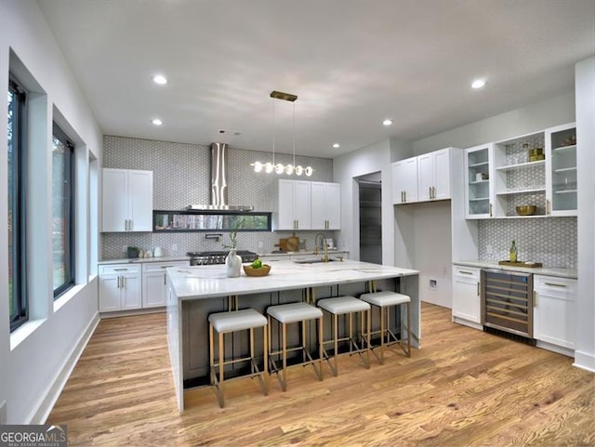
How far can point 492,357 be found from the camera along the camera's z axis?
3.12 m

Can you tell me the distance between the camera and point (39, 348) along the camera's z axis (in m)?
2.13

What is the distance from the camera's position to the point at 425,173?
15.1ft

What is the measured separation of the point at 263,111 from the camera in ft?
13.1

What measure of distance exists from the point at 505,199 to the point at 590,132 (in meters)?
1.35

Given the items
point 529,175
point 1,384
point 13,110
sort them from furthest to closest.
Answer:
point 529,175 > point 13,110 > point 1,384

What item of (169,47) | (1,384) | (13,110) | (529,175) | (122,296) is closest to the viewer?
(1,384)

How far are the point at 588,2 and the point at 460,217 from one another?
2653 mm

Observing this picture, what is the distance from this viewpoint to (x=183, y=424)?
6.88ft

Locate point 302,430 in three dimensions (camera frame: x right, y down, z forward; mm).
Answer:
(34, 1373, 2018)

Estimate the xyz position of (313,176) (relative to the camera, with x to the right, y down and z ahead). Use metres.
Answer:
(0.35, -1.03, 6.64)

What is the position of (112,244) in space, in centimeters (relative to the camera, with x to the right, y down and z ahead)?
(-303, 35, 498)

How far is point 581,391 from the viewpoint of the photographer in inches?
96.4

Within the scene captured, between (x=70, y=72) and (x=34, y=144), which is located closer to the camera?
(x=34, y=144)

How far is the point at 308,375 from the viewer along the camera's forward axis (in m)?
2.77

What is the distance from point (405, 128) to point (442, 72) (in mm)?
1775

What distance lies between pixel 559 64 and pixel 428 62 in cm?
126

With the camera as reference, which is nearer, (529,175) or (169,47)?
(169,47)

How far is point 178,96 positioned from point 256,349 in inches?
114

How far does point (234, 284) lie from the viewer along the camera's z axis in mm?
2590

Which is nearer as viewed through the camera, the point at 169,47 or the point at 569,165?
the point at 169,47

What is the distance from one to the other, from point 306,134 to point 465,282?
3213 mm

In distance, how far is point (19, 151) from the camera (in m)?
2.13
